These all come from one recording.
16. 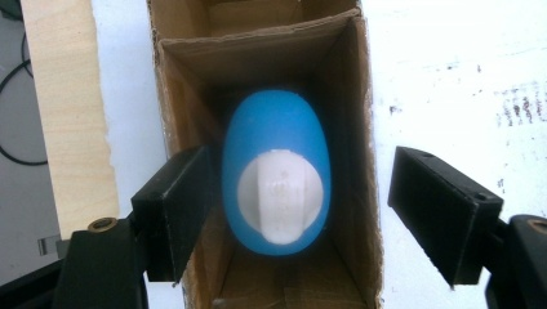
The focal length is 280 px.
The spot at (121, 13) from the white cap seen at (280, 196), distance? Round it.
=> 0.31 metres.
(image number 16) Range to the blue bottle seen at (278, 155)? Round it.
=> 0.10 metres.
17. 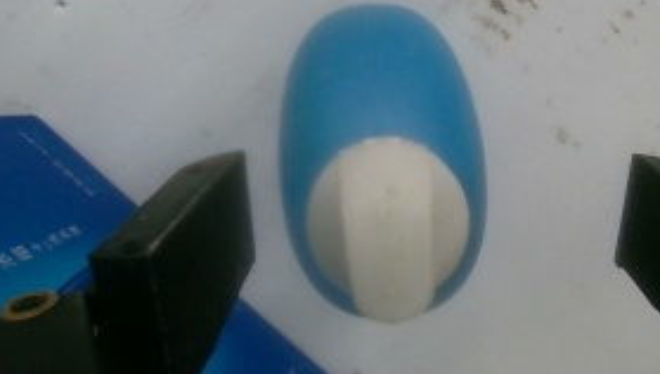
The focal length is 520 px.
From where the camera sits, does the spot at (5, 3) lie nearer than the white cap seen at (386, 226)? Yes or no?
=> No.
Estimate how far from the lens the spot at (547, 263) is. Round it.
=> 0.29 metres.
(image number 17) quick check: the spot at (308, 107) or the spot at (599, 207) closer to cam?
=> The spot at (308, 107).
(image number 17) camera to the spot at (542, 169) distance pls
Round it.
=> 0.28 metres.
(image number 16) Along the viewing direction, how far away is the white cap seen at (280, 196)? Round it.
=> 0.10 metres.
